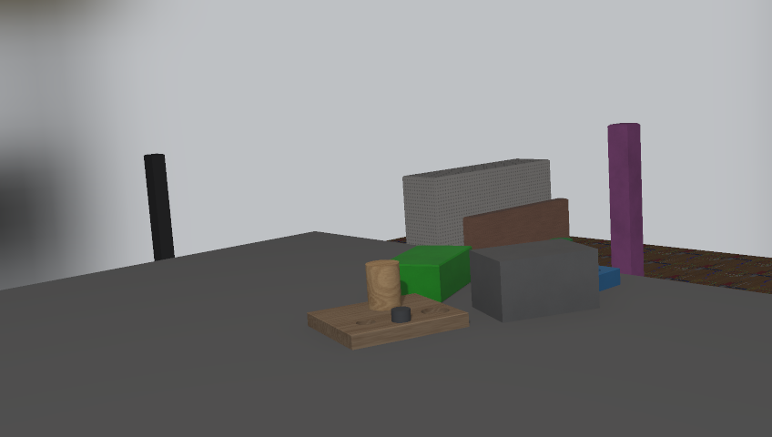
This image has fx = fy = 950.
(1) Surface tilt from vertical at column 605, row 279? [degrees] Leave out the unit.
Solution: 0
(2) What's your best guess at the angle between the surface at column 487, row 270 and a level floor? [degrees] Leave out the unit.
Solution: 90
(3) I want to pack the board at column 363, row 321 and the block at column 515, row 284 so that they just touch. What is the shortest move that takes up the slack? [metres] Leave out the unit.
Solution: 0.026
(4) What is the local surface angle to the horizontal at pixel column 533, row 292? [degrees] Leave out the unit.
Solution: 90
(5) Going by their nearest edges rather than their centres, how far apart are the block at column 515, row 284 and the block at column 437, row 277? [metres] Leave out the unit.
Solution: 0.030
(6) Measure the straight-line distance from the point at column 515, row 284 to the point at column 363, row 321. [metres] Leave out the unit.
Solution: 0.119
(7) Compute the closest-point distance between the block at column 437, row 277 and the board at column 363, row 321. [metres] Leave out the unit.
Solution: 0.010
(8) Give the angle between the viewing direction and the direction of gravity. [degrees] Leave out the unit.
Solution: 82
